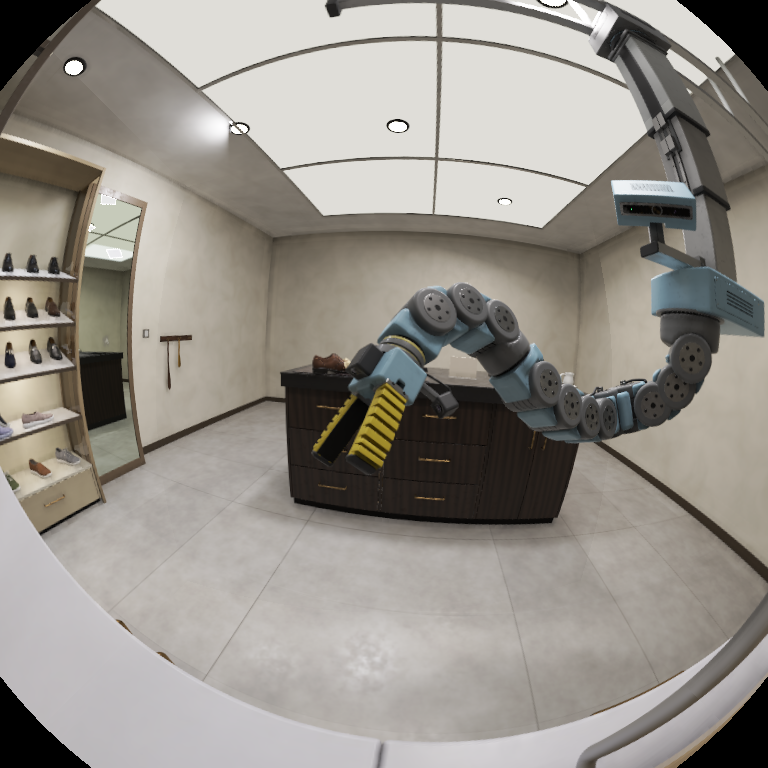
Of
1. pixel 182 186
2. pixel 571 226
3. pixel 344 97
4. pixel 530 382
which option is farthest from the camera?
pixel 571 226

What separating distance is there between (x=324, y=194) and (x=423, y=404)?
2.767 m

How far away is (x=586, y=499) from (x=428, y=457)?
157.7 centimetres

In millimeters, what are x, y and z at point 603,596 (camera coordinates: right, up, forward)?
(1152, -1115, 919)

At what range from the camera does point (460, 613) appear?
3.328 ft

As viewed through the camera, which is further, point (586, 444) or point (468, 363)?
point (586, 444)

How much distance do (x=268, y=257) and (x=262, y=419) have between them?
8.804ft

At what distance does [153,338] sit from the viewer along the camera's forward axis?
2.260m

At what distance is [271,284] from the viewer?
14.605 feet

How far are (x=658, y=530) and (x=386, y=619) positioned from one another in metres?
2.080

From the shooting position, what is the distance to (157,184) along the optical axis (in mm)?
1779

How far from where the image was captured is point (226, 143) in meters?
1.597

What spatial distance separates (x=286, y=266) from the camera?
4.370m

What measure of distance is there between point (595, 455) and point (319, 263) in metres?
4.798

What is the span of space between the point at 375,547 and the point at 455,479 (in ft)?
2.057

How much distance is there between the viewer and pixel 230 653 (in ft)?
2.212

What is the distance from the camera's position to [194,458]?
7.630ft

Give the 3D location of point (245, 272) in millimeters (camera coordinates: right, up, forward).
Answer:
(-2043, 1645, 3744)

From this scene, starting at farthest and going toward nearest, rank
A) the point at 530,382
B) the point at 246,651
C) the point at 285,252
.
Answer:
the point at 285,252 → the point at 246,651 → the point at 530,382

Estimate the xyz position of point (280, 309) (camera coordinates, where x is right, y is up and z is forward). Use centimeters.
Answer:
(-171.1, 123.2, 449.8)

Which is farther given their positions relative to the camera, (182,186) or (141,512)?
(182,186)

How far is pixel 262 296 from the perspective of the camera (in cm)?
432.9

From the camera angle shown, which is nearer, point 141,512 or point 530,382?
point 530,382
